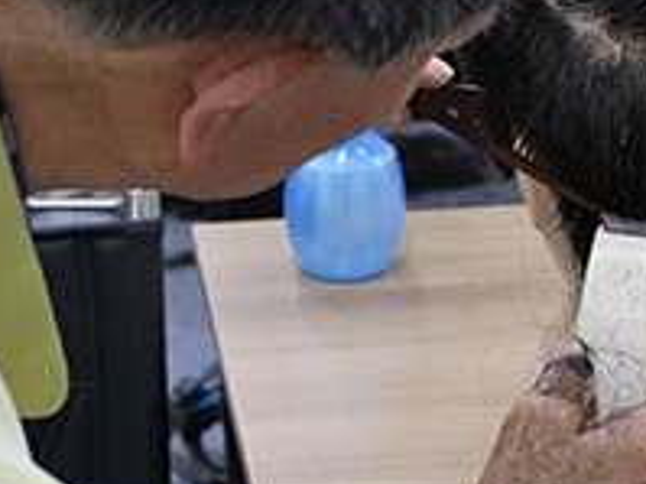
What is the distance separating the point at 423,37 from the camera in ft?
3.05

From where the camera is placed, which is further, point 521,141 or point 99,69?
point 521,141

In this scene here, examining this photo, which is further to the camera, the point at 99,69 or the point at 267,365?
the point at 267,365

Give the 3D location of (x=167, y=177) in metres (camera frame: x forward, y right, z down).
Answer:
(1.02, -0.07, -0.03)

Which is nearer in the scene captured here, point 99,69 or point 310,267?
point 99,69

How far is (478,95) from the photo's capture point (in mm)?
1274

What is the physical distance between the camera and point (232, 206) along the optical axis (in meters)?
3.16

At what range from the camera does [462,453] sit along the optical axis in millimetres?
1625

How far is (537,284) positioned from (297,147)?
0.90 metres

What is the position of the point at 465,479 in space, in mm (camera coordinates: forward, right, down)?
(1596, 107, 178)

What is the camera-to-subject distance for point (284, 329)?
1804mm

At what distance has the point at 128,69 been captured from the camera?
37.0 inches

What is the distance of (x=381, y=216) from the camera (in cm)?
187

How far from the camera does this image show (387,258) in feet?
6.24

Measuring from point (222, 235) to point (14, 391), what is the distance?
2.91 feet

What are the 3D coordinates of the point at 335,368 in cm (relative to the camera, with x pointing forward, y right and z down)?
(174, 1, 10)

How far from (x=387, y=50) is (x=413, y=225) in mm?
1085

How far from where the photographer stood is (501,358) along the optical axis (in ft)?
5.78

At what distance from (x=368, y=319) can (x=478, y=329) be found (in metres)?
0.10

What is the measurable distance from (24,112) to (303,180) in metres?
0.89

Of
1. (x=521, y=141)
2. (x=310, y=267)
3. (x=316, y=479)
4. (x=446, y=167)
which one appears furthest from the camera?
(x=446, y=167)

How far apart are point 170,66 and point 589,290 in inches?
13.1

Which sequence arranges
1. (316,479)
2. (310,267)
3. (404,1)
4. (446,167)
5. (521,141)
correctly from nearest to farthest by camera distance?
(404,1), (521,141), (316,479), (310,267), (446,167)
